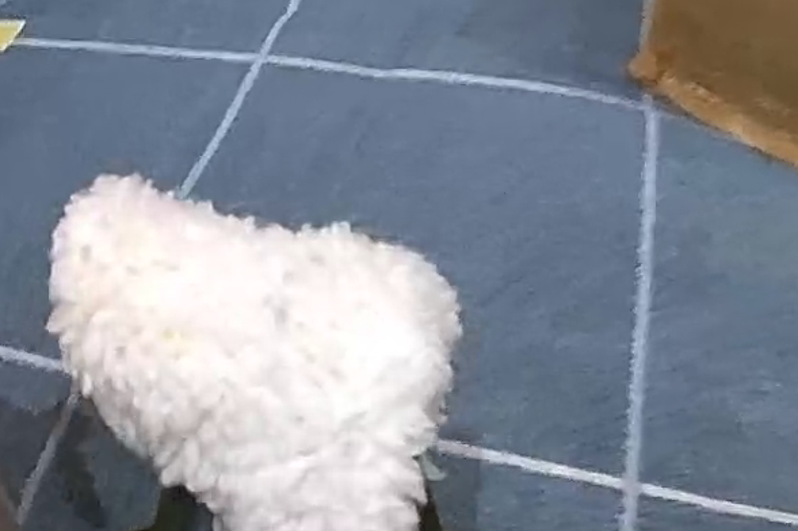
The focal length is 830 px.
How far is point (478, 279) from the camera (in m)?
0.201
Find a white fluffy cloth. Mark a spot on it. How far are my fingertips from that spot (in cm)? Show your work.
Where the fingertips would meet: pixel (292, 458), depth ≈ 13.1 cm
White fluffy cloth: pixel (275, 371), depth ≈ 9.6 cm
Forward = object depth − fingertip depth = 9.6 − 13.1 = -3.5 cm
Right of the fingertips ≈ -0.2 cm
Down from the fingertips ≈ -2.0 cm
Straight-line distance = √(forward² + right² + down²) = √((-3.5)² + (-0.2)² + (-2.0)²) = 4.0 cm
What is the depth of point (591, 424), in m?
0.171
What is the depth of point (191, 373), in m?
0.097
